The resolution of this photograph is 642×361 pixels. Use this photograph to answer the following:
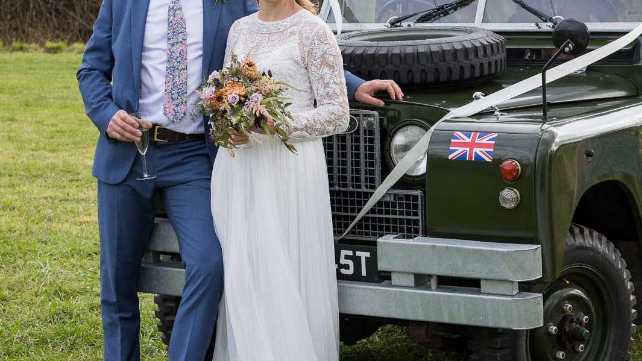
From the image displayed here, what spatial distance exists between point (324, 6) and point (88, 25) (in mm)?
19726

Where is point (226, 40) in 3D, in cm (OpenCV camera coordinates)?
(-42, -63, 458)

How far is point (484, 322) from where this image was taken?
12.9 ft

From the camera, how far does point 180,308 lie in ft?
14.4

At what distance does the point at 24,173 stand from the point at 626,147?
24.5ft

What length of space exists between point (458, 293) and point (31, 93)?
13477 mm

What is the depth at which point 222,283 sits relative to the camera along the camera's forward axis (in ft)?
14.4

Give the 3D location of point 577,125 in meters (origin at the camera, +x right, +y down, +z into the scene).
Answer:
(1.06, -0.23, 4.15)

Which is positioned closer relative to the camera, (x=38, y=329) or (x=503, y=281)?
(x=503, y=281)

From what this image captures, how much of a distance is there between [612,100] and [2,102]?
12326 mm

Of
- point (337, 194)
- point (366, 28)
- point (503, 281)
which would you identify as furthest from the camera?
point (366, 28)

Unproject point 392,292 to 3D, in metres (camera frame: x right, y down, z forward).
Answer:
(0.29, 0.45, 4.13)

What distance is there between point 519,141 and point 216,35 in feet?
4.88

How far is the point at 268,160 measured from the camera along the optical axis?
4.25 metres

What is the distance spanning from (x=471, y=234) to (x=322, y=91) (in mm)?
874

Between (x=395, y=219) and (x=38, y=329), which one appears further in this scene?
(x=38, y=329)

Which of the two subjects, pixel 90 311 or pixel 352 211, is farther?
pixel 90 311

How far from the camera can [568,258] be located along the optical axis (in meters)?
4.18

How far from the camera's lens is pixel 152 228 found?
4713 mm

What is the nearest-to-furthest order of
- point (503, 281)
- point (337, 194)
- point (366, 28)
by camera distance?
1. point (503, 281)
2. point (337, 194)
3. point (366, 28)

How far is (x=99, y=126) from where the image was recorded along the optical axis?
447cm

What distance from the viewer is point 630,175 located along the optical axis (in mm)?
4477

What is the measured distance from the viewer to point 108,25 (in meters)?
4.53
